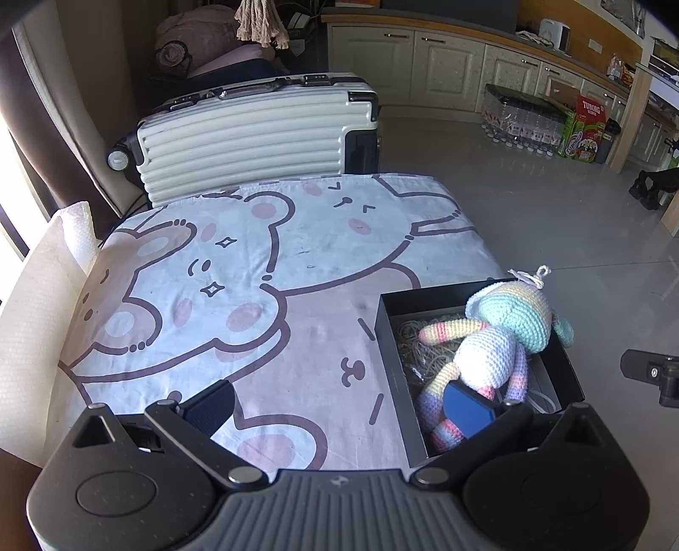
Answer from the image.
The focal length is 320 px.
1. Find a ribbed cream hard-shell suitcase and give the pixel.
<255, 132>
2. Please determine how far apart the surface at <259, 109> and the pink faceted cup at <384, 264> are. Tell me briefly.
I don't see the pink faceted cup anywhere in the frame.
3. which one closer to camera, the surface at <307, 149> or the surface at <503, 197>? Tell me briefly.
Pretty sure it's the surface at <307, 149>.
